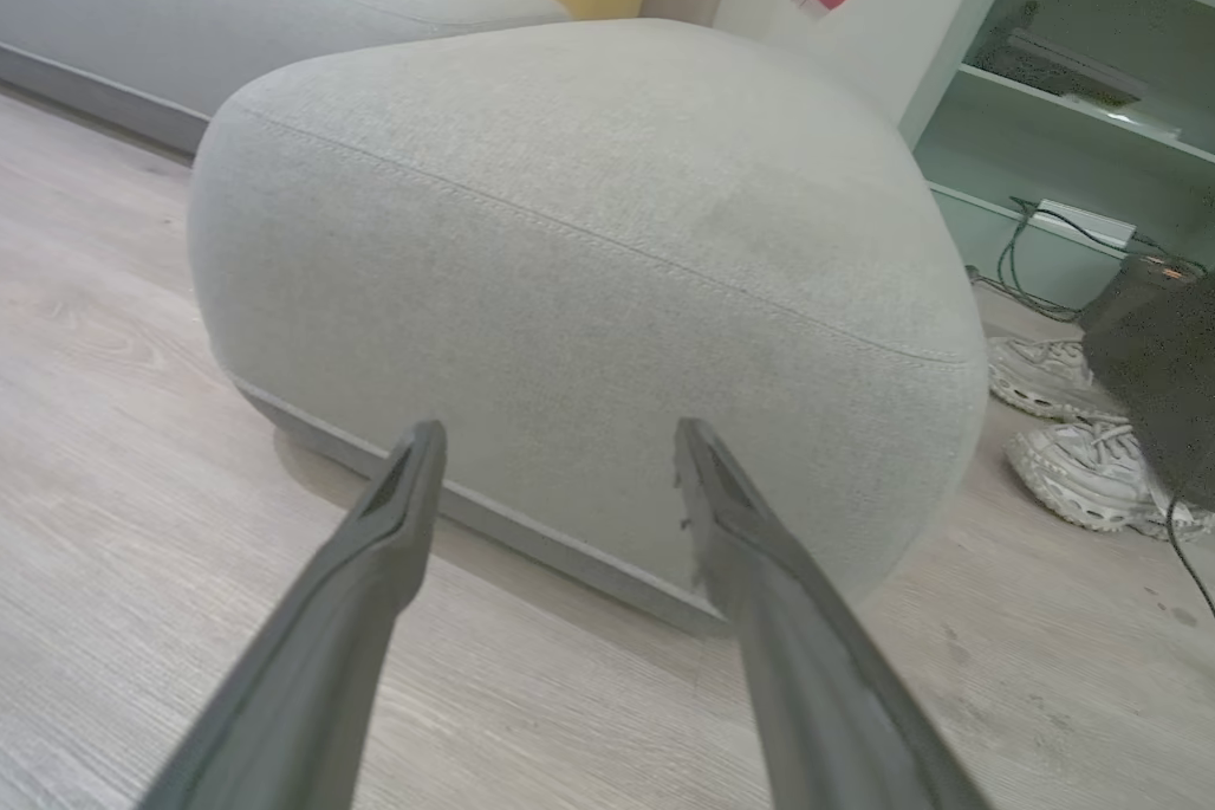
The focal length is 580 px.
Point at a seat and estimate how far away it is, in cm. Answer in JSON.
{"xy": [582, 229], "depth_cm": 34.4}
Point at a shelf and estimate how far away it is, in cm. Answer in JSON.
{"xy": [1208, 163], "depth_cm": 117.1}
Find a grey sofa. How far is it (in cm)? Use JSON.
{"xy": [177, 31], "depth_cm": 86.3}
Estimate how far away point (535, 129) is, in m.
0.388
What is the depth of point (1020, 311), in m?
1.358
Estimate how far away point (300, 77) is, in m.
0.419
